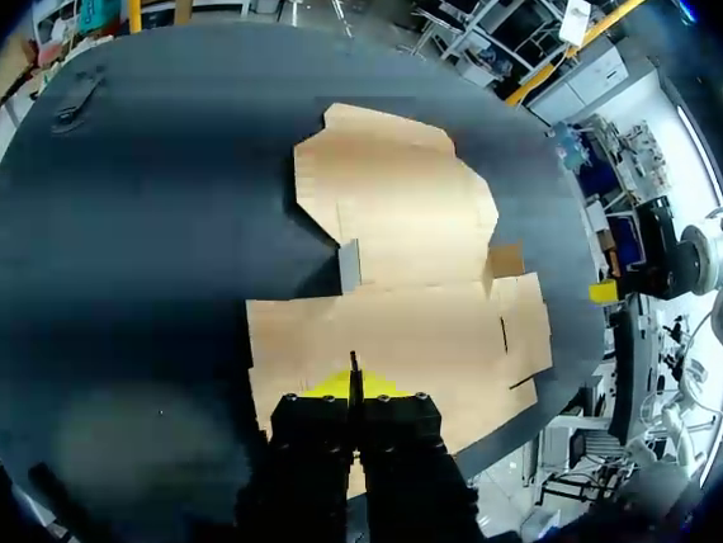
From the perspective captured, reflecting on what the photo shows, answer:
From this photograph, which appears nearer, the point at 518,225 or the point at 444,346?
the point at 444,346

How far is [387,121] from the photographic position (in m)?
0.292

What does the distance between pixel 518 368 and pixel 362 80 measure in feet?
1.425

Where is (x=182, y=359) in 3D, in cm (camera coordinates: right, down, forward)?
(-12.9, 6.4, 15.4)

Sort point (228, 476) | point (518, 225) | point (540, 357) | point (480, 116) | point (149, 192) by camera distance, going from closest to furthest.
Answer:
1. point (228, 476)
2. point (149, 192)
3. point (540, 357)
4. point (518, 225)
5. point (480, 116)

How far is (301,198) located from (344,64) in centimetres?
25.8

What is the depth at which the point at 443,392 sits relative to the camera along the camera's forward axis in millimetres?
229

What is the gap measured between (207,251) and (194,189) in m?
0.059

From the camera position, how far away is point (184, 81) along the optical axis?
204mm

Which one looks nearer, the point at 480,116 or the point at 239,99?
the point at 239,99

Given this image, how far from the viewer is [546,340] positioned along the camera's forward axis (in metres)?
0.291

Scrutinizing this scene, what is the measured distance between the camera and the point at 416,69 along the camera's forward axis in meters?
0.378

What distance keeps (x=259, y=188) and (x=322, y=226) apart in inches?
2.58

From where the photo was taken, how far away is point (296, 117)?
0.246 m

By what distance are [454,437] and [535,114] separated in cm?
430.4

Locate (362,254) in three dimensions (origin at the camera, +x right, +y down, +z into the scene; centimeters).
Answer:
(0.1, -1.5, 23.0)

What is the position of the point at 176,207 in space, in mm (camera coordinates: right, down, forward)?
(-151, -53, 178)

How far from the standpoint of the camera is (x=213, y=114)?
0.687ft

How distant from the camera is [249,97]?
0.757ft

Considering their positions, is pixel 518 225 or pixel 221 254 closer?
pixel 221 254

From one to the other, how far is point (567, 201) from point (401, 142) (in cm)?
50.6

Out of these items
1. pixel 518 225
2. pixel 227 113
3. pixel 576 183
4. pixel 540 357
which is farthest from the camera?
pixel 576 183

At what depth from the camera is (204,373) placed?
0.159 m
